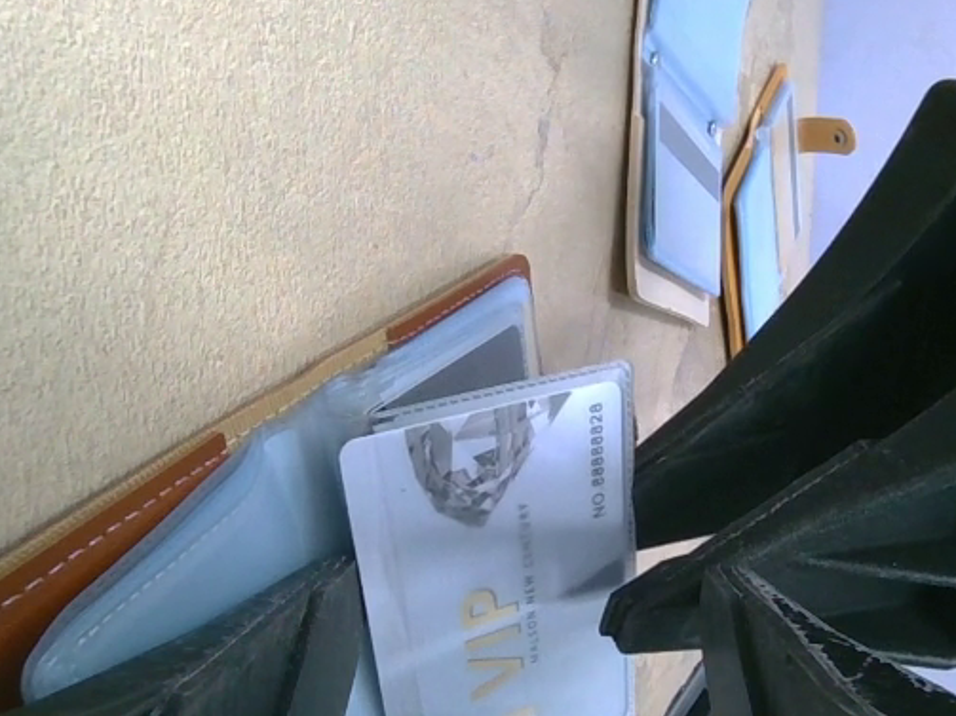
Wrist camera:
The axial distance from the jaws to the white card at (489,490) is 0.5 inches.
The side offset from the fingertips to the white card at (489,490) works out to 0.3 inches left.
